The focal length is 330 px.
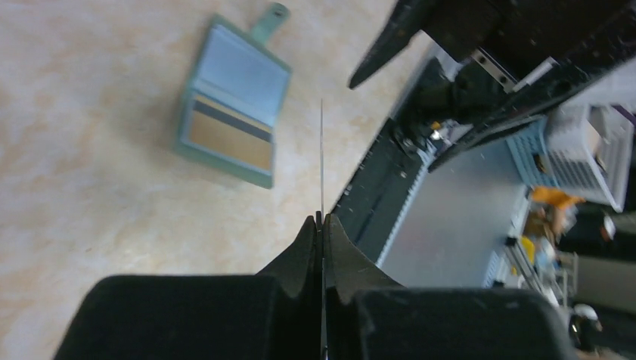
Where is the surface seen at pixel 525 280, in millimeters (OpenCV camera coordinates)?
(548, 264, 845)

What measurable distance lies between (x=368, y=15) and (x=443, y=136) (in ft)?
0.80

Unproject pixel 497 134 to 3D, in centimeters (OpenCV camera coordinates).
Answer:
(12.1, -3.1, 21.7)

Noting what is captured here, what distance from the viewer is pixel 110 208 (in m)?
0.27

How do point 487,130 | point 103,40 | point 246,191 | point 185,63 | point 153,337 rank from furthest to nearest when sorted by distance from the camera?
point 246,191 → point 185,63 → point 103,40 → point 487,130 → point 153,337

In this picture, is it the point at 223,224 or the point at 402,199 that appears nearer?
the point at 223,224

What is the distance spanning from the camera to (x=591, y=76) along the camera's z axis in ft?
0.52

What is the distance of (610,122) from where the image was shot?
89.8 centimetres

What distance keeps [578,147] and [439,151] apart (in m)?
0.37

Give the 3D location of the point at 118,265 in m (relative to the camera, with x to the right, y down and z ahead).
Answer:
(-0.168, 0.072, 0.276)

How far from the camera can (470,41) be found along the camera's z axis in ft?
0.72

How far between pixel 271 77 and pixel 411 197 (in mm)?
312

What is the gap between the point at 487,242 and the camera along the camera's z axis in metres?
0.74

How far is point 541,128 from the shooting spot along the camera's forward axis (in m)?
0.75

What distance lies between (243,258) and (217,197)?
0.07 meters

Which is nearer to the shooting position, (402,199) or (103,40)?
(103,40)

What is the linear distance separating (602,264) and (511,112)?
12.823 feet

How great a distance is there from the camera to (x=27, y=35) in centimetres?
23.9

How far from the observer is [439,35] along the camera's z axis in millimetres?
234

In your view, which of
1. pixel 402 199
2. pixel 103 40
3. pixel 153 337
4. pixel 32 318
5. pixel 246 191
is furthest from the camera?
pixel 402 199

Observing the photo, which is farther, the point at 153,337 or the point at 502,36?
the point at 502,36

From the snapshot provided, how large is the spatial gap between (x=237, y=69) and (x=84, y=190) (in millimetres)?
176

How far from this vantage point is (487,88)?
437 mm
